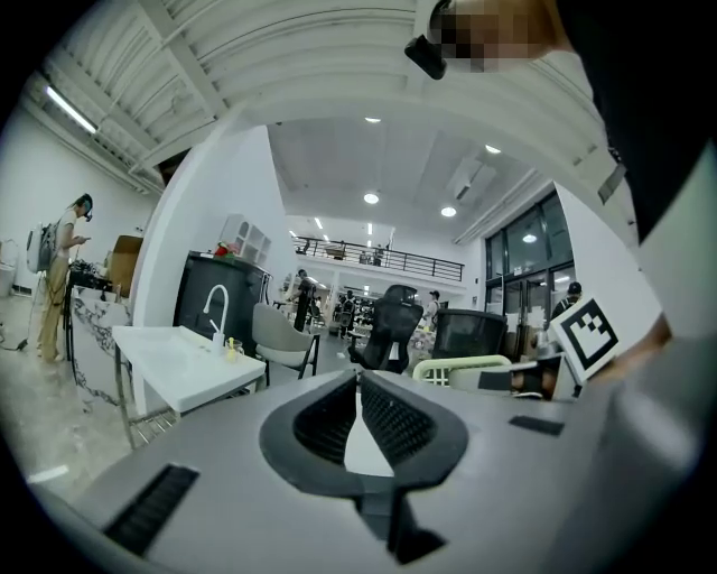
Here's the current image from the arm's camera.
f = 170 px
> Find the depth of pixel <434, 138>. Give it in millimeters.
approx. 3668 mm
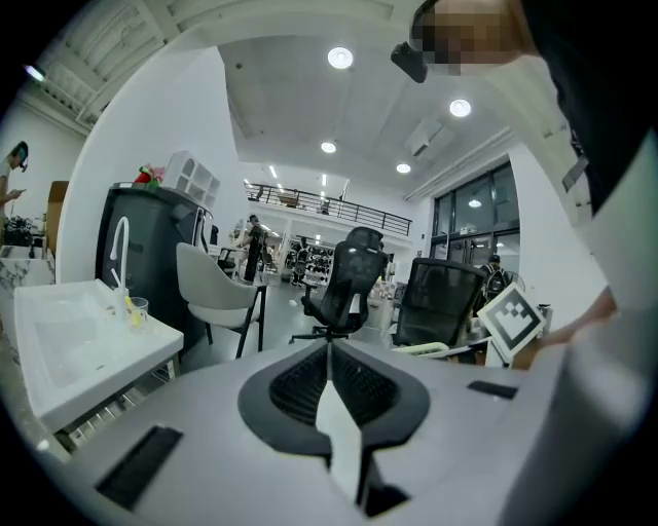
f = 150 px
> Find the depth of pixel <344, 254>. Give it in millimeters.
approx. 1114 mm
